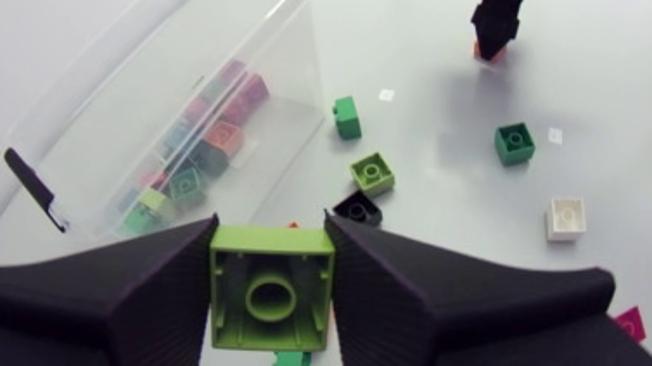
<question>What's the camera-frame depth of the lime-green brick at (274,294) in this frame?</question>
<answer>4 in</answer>
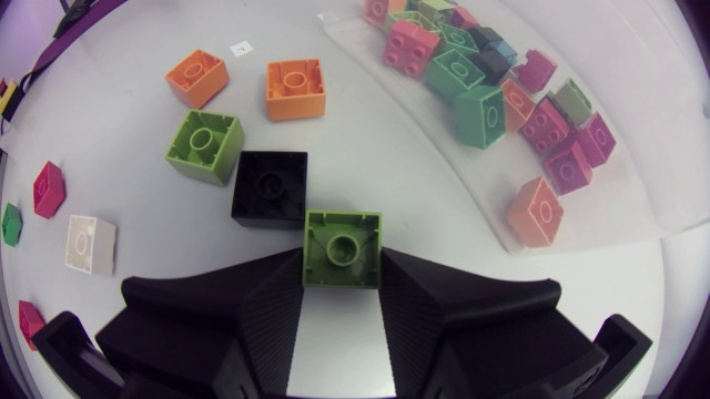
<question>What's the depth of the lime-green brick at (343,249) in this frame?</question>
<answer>4 in</answer>
